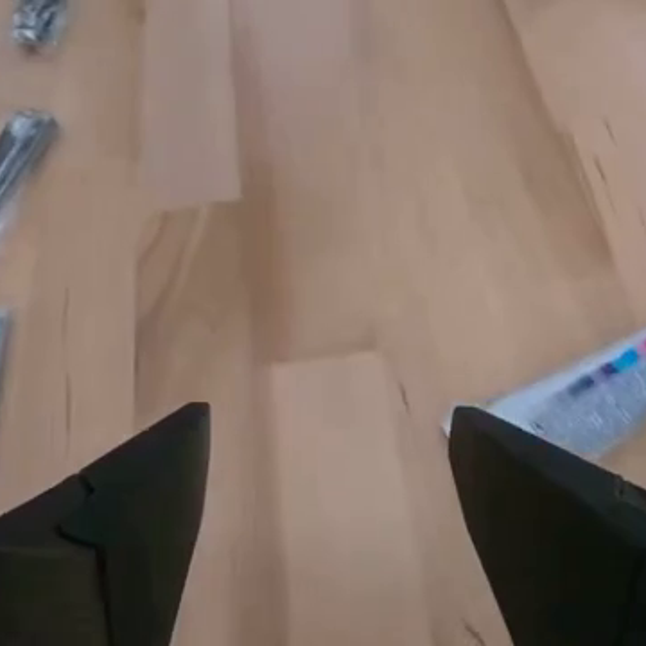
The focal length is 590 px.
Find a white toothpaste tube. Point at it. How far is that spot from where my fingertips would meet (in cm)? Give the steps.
Where the fingertips would meet: at (344, 426), depth: about 10.9 cm
White toothpaste tube: at (585, 406), depth: about 18.0 cm
Ahead = object depth - fingertip depth = 18.0 - 10.9 = 7.1 cm
Right of the fingertips: about 8.2 cm
Down from the fingertips: about 0.6 cm
Straight-line distance = sqrt(ahead^2 + right^2 + down^2) = sqrt(7.1^2 + 8.2^2 + 0.6^2) = 10.9 cm
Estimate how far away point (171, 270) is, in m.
0.239
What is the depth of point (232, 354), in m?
0.219
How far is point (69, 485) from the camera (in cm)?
7.3
